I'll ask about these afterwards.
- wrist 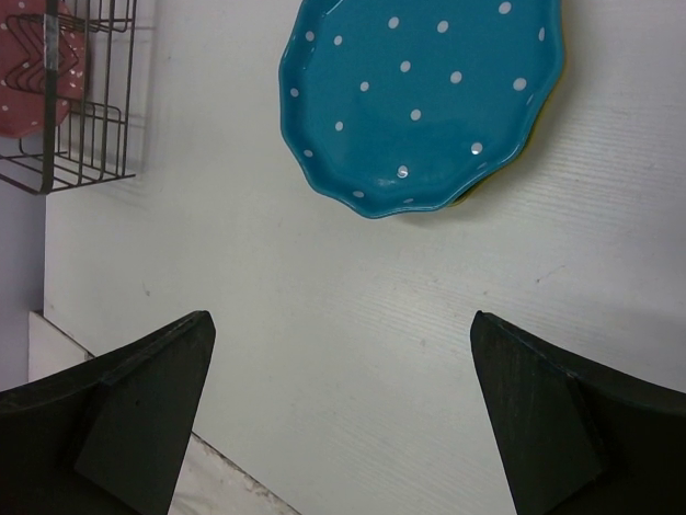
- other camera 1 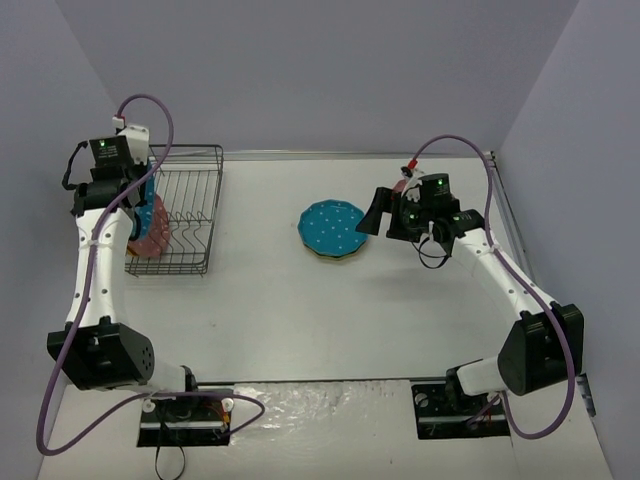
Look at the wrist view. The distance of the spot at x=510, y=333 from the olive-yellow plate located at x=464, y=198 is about 0.172 meters.
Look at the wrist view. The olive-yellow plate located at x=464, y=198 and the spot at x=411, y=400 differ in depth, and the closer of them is the olive-yellow plate located at x=464, y=198.
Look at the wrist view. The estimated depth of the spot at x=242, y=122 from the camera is 0.412 meters.
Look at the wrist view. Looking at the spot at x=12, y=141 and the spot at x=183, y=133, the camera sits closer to the spot at x=183, y=133.
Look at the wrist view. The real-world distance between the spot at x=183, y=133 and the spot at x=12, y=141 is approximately 0.365 meters.
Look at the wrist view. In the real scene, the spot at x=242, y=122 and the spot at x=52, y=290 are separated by 0.490 meters, point to point.
